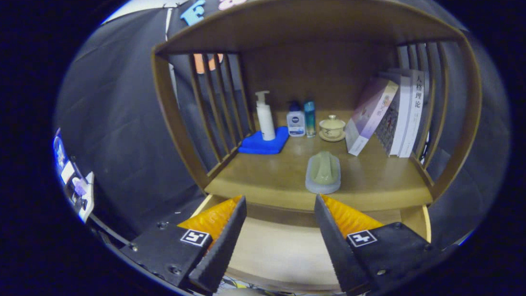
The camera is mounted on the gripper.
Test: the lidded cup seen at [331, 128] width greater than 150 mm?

no

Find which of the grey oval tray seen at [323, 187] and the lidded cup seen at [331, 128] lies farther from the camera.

the lidded cup

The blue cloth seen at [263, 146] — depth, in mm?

461 mm

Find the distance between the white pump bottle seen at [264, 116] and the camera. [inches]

19.2 in

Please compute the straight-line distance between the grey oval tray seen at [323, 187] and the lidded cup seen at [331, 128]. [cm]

22.7 cm

